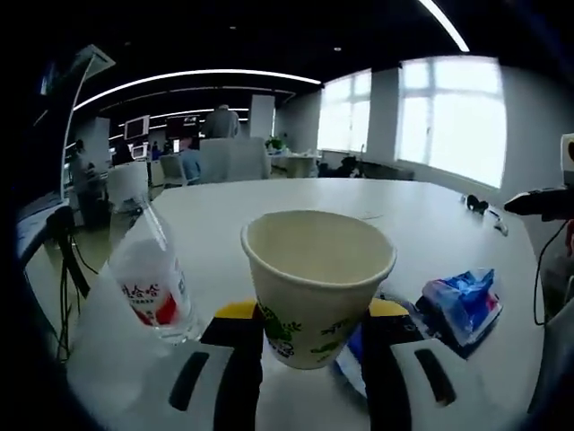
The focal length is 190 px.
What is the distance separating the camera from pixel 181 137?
93.05 inches

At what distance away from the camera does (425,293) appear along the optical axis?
0.189 meters

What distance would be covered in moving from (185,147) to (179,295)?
3.179 meters

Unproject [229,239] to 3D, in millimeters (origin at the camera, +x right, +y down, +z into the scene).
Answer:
(-151, 37, 358)

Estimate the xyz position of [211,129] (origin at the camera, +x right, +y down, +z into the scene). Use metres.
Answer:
(-1.228, -1.193, 2.066)

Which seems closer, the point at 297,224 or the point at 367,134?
the point at 297,224

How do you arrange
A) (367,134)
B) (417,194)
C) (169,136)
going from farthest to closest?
(367,134)
(169,136)
(417,194)

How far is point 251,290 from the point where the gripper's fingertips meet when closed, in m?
0.138

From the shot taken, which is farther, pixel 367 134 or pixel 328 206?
pixel 367 134

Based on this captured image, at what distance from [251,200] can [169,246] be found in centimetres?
50.4

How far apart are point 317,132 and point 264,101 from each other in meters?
2.116

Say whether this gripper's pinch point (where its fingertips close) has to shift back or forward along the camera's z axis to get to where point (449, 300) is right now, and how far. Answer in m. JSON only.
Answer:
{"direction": "forward", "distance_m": 0.024}

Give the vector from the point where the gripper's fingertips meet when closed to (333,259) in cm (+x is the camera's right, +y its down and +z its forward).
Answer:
(2.0, -2.6, -0.7)

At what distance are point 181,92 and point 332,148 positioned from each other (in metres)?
4.264

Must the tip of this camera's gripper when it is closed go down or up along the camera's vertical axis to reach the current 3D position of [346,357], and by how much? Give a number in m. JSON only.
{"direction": "down", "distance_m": 0.078}

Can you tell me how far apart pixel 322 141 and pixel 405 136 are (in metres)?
2.212

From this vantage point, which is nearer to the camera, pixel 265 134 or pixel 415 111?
pixel 415 111

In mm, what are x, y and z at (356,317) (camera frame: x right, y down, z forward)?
(24, 45, 77)

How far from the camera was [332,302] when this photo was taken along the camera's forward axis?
64 millimetres

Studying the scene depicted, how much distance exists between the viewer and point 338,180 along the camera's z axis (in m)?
1.035

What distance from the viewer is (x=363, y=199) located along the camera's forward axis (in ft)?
2.290

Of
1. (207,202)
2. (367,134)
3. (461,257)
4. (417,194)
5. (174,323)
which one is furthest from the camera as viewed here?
(367,134)

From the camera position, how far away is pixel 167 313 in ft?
0.315

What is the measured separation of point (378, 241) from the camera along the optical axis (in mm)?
97

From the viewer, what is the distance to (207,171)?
1018 mm

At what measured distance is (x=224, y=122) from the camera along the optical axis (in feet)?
6.862

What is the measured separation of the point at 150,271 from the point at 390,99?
10.983ft
